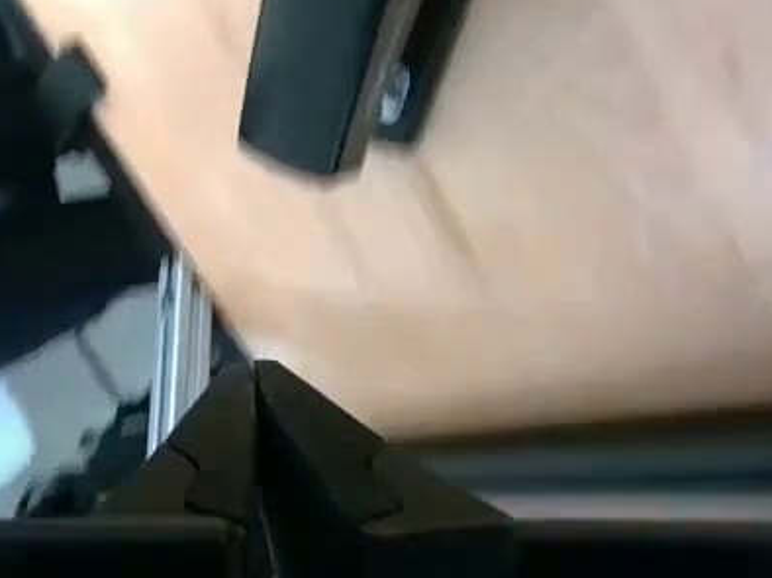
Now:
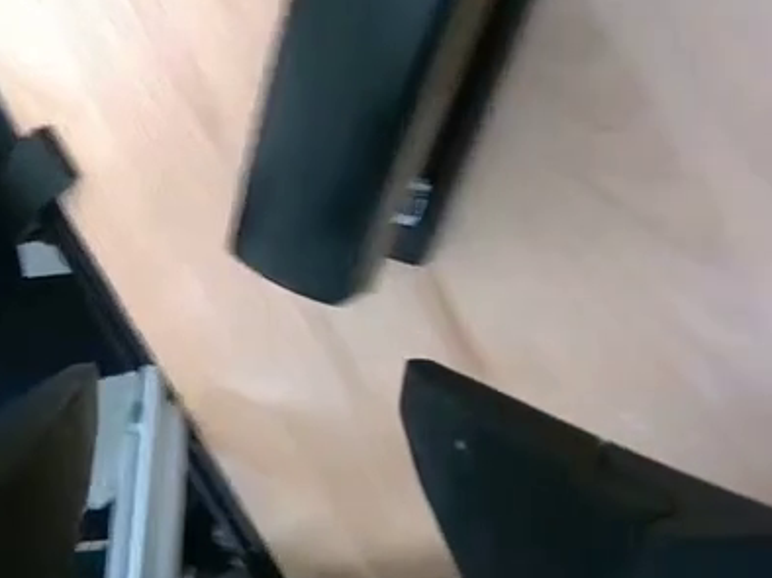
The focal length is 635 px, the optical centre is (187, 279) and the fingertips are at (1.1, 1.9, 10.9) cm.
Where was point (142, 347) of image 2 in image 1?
[170, 238]
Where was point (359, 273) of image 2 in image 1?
[352, 148]
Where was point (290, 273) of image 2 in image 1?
[290, 151]
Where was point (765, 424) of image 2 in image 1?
[689, 275]
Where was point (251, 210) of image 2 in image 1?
[253, 99]
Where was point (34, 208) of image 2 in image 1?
[66, 116]
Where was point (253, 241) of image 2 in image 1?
[257, 127]
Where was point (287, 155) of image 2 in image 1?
[281, 46]
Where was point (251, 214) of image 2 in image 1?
[253, 103]
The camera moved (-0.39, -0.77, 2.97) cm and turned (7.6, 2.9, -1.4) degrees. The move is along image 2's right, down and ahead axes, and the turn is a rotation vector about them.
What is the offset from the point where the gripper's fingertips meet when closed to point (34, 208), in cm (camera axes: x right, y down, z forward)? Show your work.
Same point in image 1: (66, 116)
Lens distortion: small
Corrected for the turn = (66, 116) rotated by (-7.6, -2.9, 1.4) degrees = (39, 199)
Shift in y = 199 - 208 = -9 px, too small to triangulate
Depth ~ 26.6 cm
Right of the camera = (x - centre x) * depth / focal length = (34 - 187) * 26.6 / 635 = -6.4 cm
Down from the camera = (y - centre y) * depth / focal length = (208 - 279) * 26.6 / 635 = -3.0 cm
Offset = (right, down, depth) - fingertips = (-6.4, -3.0, 26.6) - (1.1, 1.9, 10.9) = (-7.5, -4.9, 15.7) cm
Between the fingers? no
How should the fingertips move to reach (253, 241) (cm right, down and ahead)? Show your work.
Same point in image 1: (257, 127)
Lens distortion: small
Corrected for the turn = (257, 127) rotated by (-7.6, -2.9, 1.4) degrees = (226, 216)
Shift in x = 226 - 253 = -27 px
Pixels from centre = 226 - 187 = 39 px
Depth = (focal length * move right - pixels from centre * move ahead) / shift = (635 * (-0.39) - 39 * 2.97) / (-27) = (-247.65 - 115.83) / (-27) = -363.48 / (-27) = 13.5 cm
Right of the camera = (x - centre x) * depth / focal length = (253 - 187) * 13.5 / 635 = 1.4 cm
Down from the camera = (y - centre y) * depth / focal length = (241 - 279) * 13.5 / 635 = -0.8 cm
Offset = (right, down, depth) - fingertips = (1.4, -0.8, 13.5) - (1.1, 1.9, 10.9) = (0.3, -2.7, 2.6) cm
Between the fingers? no
